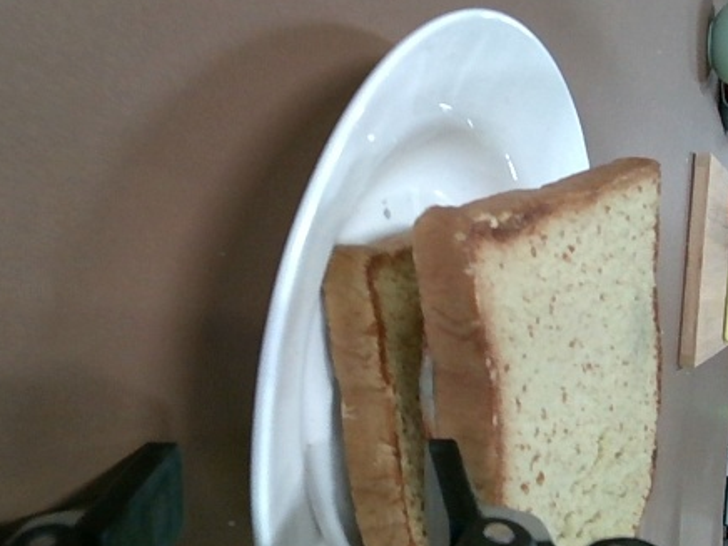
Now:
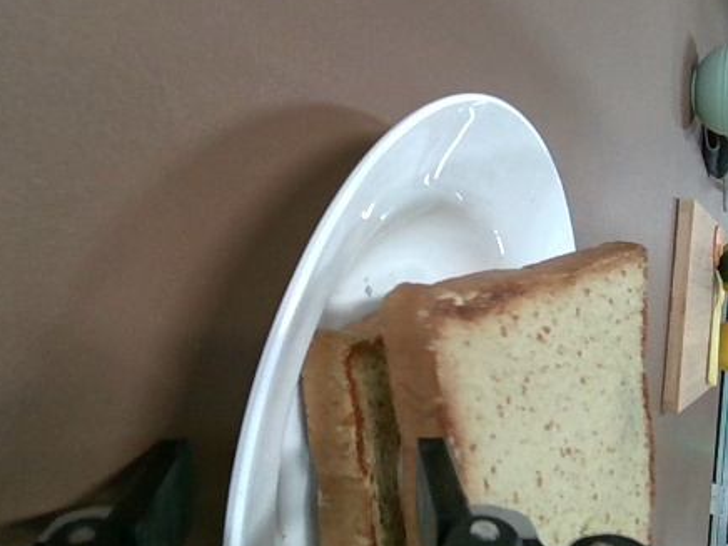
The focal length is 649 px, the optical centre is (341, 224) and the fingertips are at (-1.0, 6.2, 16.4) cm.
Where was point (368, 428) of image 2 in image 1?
[390, 339]
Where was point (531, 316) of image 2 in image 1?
[558, 235]
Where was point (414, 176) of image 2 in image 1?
[423, 95]
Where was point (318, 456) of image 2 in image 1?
[340, 369]
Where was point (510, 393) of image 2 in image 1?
[539, 313]
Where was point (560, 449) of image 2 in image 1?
[582, 365]
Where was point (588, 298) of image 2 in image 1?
[608, 215]
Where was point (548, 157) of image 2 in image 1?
[560, 82]
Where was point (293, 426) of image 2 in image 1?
[315, 345]
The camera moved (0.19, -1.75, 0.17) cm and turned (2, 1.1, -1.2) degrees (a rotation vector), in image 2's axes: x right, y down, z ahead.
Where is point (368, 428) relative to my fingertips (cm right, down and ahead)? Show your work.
In image 1: (390, 339)
Lens distortion: small
With the camera's turn undone = (390, 339) rotated by (-2, -1.1, 1.2) degrees = (375, 363)
Disparity in y = 363 - 428 = -65 px
Pixels from centre = 363 - 224 = 139 px
Depth = (focal length · move down - pixels from centre · move ahead) / disparity = (649 · (-1.75) - 139 · 0.17) / (-65) = (-1135.75 - 23.63) / (-65) = -1159.38 / (-65) = 17.8 cm
Right of the camera = (x - centre x) · depth / focal length = (368 - 341) · 17.8 / 649 = 0.7 cm
Down from the camera = (y - centre y) · depth / focal length = (428 - 224) · 17.8 / 649 = 5.6 cm
Offset = (right, down, depth) - fingertips = (0.7, 5.6, 17.8) - (-1.0, 6.2, 16.4) = (1.7, -0.6, 1.4) cm
Between the fingers? maybe
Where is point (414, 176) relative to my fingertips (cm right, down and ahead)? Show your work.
In image 1: (423, 95)
Lens distortion: small
With the camera's turn undone = (423, 95) rotated by (-2, -1.1, 1.2) degrees = (412, 120)
Disparity in y = 120 - 176 = -56 px
Pixels from centre = 120 - 224 = -104 px
Depth = (focal length · move down - pixels from centre · move ahead) / disparity = (649 · (-1.75) - (-104) · 0.17) / (-56) = (-1135.75 - (-17.68)) / (-56) = -1118.07 / (-56) = 20.0 cm
Right of the camera = (x - centre x) · depth / focal length = (414 - 341) · 20.0 / 649 = 2.2 cm
Down from the camera = (y - centre y) · depth / focal length = (176 - 224) · 20.0 / 649 = -1.5 cm
Offset = (right, down, depth) - fingertips = (2.2, -1.5, 20.0) - (-1.0, 6.2, 16.4) = (3.2, -7.7, 3.6) cm
Between the fingers? no
